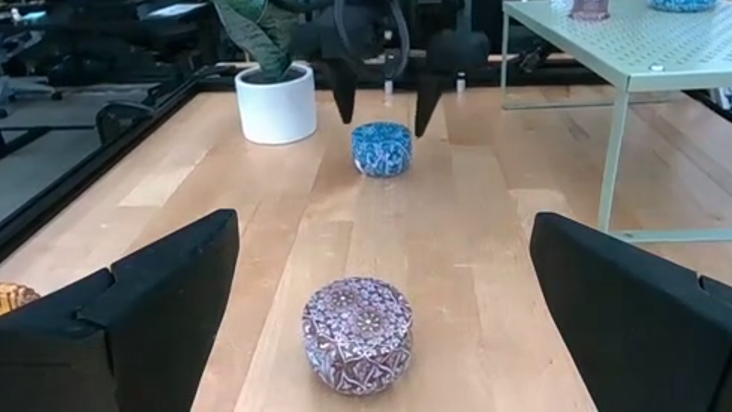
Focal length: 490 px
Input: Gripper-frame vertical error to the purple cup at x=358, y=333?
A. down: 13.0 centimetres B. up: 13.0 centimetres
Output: A
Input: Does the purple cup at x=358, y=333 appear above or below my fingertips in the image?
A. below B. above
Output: A
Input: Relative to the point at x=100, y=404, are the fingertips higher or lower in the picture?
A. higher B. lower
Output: A
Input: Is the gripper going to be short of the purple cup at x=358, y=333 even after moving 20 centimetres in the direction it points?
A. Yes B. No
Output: B
